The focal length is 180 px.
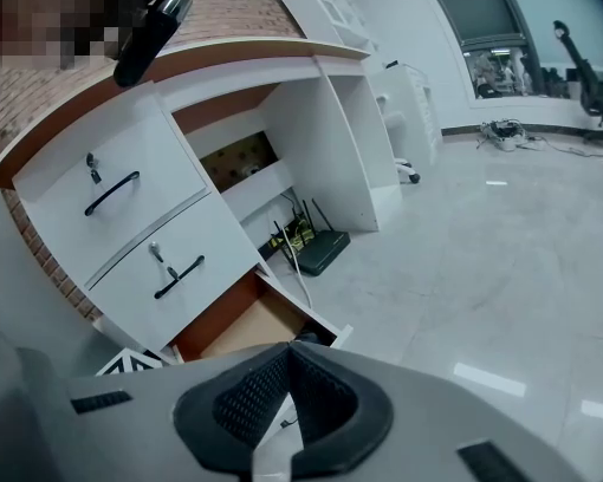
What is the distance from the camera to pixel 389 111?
112.1 centimetres

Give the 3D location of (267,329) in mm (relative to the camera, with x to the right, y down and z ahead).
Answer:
(-91, 241, 448)

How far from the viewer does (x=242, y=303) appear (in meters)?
0.48

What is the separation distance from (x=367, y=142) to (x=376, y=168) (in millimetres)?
151

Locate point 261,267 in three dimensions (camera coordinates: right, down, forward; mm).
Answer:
(-100, 67, 438)

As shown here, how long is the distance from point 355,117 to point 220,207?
0.85 metres

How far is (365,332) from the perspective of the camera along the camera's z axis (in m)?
0.44

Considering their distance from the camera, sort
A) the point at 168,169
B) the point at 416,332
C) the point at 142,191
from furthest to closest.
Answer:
the point at 416,332, the point at 168,169, the point at 142,191

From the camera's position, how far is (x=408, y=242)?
65.8 centimetres

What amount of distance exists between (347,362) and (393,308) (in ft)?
1.59

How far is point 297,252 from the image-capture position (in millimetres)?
863

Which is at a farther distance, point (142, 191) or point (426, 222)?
point (426, 222)

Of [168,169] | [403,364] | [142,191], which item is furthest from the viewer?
[403,364]

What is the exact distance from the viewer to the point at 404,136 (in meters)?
1.17

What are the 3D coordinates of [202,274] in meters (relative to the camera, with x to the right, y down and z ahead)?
(-0.194, 0.064, 0.316)

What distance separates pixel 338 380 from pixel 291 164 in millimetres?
951

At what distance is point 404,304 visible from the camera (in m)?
0.46

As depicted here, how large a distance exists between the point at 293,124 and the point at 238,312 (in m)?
0.78

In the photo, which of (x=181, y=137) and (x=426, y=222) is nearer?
(x=181, y=137)

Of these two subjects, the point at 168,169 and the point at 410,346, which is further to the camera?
the point at 410,346

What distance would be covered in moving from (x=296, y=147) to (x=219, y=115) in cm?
36.4

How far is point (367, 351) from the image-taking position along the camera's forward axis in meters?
0.40

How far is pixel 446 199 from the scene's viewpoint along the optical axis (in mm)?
777
